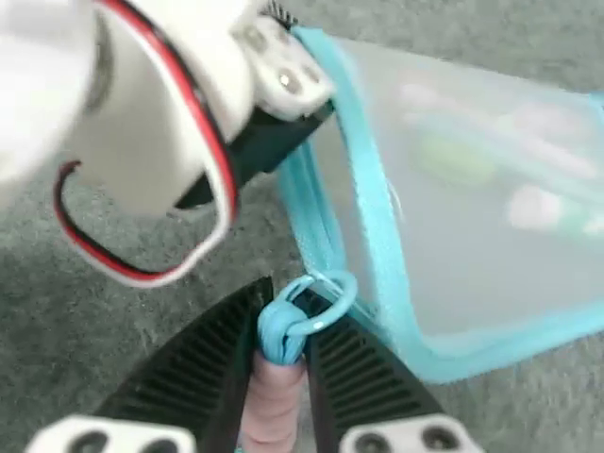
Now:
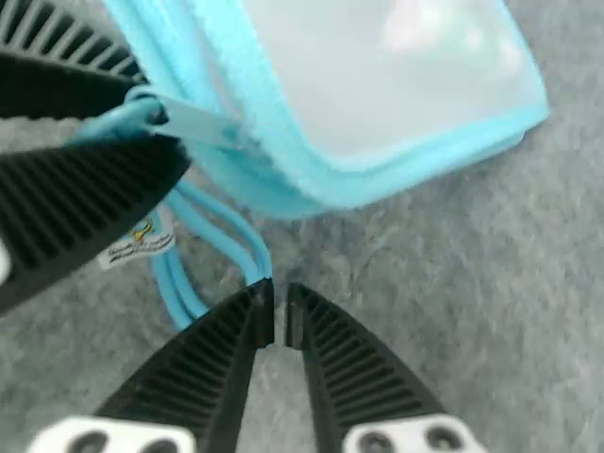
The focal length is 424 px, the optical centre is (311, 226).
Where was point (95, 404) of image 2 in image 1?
hidden
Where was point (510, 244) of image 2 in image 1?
[551, 354]
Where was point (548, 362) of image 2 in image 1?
out of view
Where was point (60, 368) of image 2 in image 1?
hidden
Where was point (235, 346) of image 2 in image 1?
on the gripper
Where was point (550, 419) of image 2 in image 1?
out of view
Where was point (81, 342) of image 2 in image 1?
hidden
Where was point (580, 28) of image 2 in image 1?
out of view
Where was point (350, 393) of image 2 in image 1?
on the gripper
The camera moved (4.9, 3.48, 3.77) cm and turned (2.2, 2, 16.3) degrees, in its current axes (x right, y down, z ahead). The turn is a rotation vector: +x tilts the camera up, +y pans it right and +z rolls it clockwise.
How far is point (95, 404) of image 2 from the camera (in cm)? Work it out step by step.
In image 1: hidden, so can't triangulate
Depth: about 17.3 cm
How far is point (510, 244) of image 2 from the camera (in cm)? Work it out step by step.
In image 1: (551, 354)
Lens distortion: small
Without the rotation = (551, 354) rotated by (-2.2, -2, -16.3) degrees = (562, 299)
Parallax in y = 299 - 244 = 55 px
Pixels from centre = 299 - 226 = 73 px
Depth = (focal length * move down - pixels from centre * move ahead) / parallax = (424 * 3.48 - 73 * 3.77) / 55 = (1475.52 - 275.21) / 55 = 1200.31 / 55 = 21.8 cm
